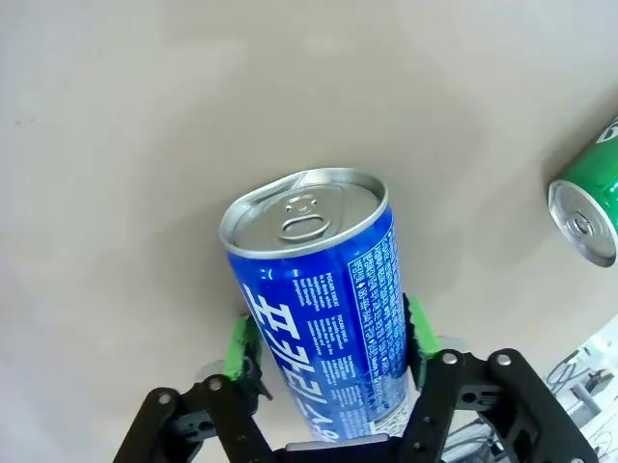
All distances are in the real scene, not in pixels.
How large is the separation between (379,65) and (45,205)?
0.137m

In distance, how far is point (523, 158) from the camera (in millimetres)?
139

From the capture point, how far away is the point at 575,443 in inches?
2.32

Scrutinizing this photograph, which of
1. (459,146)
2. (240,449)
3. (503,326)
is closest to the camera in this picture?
(240,449)

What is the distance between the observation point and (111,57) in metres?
0.093

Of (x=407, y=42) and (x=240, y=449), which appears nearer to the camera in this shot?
(x=240, y=449)

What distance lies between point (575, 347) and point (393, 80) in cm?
28.8

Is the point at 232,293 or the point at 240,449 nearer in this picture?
the point at 240,449

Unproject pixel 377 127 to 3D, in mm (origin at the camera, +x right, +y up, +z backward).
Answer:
(24, 40, -122)

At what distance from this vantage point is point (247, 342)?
128 mm

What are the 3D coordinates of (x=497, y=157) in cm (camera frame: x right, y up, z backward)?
(8.3, 3.5, -13.6)

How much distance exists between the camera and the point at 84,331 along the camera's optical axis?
14.1 centimetres

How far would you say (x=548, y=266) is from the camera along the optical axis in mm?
177

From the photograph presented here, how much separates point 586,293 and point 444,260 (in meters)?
0.155

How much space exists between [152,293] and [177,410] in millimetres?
59

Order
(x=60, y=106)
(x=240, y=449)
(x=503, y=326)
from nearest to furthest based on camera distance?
1. (x=240, y=449)
2. (x=60, y=106)
3. (x=503, y=326)

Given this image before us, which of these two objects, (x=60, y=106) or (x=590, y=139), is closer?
(x=60, y=106)

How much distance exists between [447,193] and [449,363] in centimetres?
7.2

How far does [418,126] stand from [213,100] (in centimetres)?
7.5

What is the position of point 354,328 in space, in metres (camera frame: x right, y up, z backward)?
(0.013, -0.027, -0.099)

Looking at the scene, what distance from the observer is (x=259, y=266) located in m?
0.092

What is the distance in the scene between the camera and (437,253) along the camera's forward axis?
0.506ft

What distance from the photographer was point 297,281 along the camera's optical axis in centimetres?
9.1
